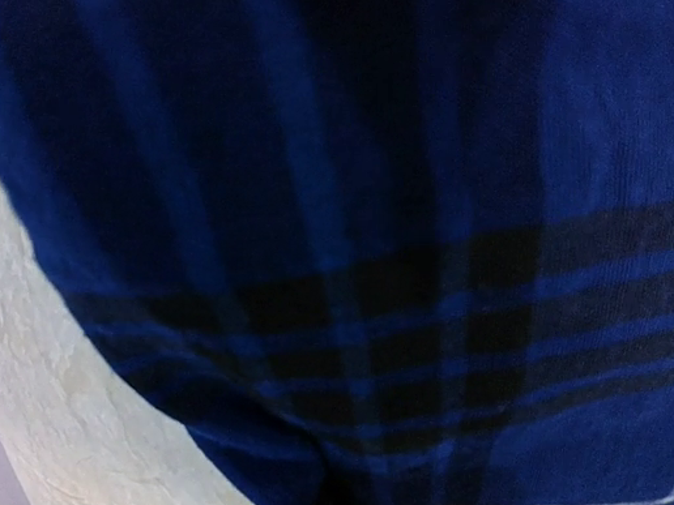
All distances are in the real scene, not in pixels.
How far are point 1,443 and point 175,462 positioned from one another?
0.306 meters

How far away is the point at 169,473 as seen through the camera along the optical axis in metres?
0.240

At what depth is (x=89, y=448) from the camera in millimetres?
272

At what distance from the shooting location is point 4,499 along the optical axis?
0.361 meters

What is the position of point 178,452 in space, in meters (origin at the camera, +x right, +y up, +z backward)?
(-0.092, -0.117, -0.230)

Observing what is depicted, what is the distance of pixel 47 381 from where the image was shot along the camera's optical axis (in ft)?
0.894

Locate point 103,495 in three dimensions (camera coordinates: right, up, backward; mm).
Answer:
(-184, -195, -284)

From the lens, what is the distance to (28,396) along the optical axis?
0.294 meters

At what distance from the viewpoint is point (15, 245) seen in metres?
0.251

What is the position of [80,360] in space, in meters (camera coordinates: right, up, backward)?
(-0.165, -0.070, -0.247)

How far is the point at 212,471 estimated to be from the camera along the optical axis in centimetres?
22.4

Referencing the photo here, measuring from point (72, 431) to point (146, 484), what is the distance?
0.258 feet

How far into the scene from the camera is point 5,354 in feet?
0.967

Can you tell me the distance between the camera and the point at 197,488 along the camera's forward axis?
23.3 cm
